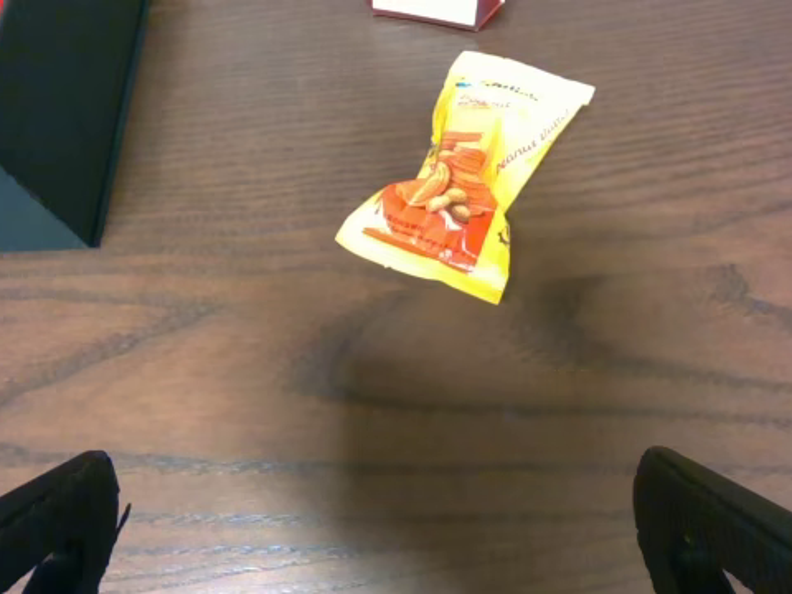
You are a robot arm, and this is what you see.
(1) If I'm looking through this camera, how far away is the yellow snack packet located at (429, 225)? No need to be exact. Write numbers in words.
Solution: Twenty centimetres
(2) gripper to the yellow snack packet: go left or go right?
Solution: Right
